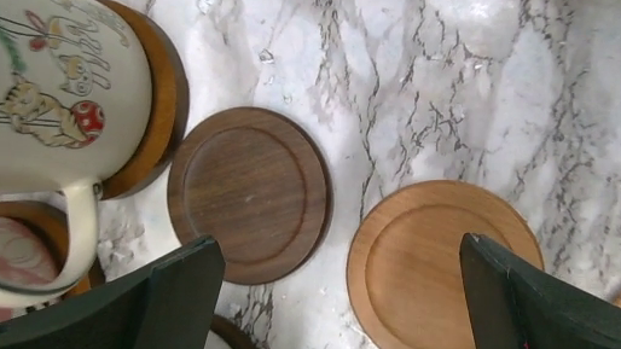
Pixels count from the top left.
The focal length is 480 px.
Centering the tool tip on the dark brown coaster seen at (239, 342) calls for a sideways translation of 56 millimeters to the left.
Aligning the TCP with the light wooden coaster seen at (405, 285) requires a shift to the right.
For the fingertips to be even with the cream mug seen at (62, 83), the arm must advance 71 millimeters.
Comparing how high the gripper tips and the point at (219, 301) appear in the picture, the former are higher.
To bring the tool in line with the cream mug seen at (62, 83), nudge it left.
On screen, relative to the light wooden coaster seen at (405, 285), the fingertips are higher.
